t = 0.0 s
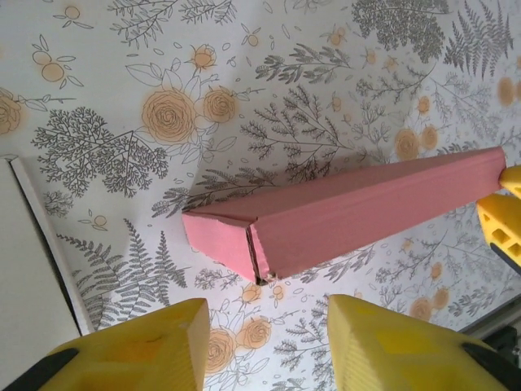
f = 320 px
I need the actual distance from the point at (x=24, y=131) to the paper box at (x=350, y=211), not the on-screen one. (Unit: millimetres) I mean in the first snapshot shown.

206 millimetres

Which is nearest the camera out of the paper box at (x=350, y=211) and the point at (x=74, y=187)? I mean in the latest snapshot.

The paper box at (x=350, y=211)

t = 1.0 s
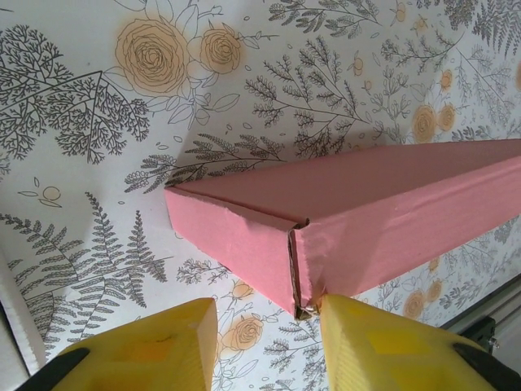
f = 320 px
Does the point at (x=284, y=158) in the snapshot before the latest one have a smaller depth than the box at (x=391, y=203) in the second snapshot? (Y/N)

N

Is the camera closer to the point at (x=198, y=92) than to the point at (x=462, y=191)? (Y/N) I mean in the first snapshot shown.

N

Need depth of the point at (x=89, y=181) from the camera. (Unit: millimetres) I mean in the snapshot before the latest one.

219 millimetres

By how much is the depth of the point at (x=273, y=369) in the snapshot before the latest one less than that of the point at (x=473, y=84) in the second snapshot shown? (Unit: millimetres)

57 millimetres

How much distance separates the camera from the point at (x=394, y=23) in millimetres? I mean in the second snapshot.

270 millimetres

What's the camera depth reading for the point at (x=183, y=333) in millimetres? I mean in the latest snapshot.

70 millimetres

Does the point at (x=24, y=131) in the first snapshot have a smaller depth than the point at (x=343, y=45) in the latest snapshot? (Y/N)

Y

